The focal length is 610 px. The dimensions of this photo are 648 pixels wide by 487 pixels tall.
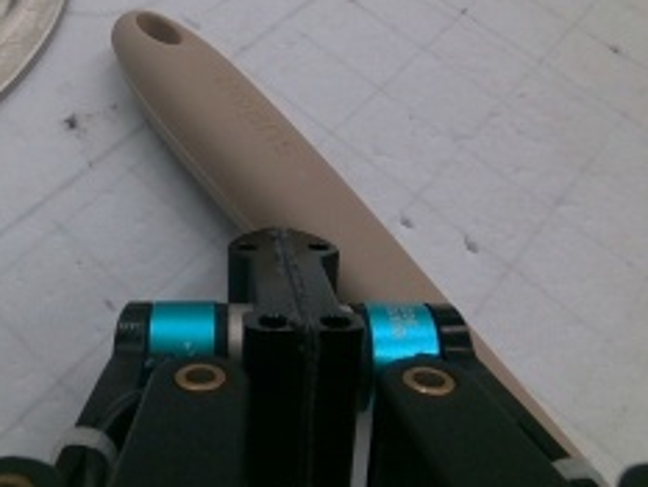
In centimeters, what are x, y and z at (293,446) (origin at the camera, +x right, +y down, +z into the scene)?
(-0.4, 2.5, 7.4)

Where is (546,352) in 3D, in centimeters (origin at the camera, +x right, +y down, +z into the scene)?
(4.2, 2.1, 12.5)

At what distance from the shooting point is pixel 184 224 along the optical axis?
0.394 feet

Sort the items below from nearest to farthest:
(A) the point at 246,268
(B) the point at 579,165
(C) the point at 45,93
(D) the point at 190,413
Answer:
(D) the point at 190,413 < (A) the point at 246,268 < (C) the point at 45,93 < (B) the point at 579,165

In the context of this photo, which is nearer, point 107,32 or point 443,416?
point 443,416

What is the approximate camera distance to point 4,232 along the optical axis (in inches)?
4.32

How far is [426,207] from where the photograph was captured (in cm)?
13.6

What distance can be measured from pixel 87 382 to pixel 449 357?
0.06 metres

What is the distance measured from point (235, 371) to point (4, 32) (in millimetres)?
109

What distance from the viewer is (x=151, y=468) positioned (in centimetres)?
5.2

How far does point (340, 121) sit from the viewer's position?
0.14 metres

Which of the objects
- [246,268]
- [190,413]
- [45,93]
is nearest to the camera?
[190,413]

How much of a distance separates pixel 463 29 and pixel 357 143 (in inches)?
2.03

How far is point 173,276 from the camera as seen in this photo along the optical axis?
0.11m

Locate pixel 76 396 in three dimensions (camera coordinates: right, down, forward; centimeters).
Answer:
(-4.3, 2.7, 9.9)

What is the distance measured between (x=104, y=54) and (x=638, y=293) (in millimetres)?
128

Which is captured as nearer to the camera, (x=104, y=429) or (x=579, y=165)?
(x=104, y=429)

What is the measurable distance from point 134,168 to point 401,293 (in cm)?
6.3

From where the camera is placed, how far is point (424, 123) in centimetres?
14.7

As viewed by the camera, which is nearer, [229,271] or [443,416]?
[443,416]

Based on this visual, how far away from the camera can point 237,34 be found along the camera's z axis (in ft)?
0.49

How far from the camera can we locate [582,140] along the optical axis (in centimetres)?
15.6

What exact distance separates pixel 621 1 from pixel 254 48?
4.28 inches
